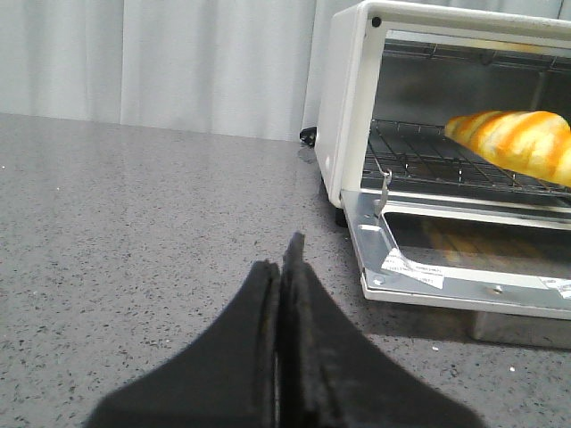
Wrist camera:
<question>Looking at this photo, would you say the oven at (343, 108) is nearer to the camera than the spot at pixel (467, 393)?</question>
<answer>no</answer>
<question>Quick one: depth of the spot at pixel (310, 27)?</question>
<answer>approx. 71.9 cm</answer>
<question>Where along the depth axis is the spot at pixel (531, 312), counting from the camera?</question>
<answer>approx. 26.4 cm</answer>
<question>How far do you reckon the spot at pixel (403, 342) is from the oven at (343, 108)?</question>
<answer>approx. 20.0 cm</answer>
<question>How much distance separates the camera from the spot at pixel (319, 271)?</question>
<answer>approx. 34.5 cm</answer>
